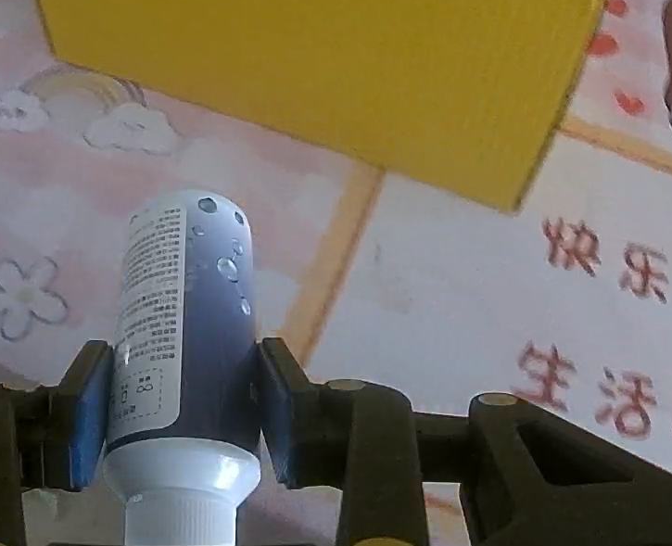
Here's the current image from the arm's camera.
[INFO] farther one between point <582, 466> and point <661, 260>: point <661, 260>
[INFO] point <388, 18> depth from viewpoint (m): 0.232
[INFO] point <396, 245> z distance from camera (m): 0.281
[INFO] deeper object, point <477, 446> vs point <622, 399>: point <622, 399>
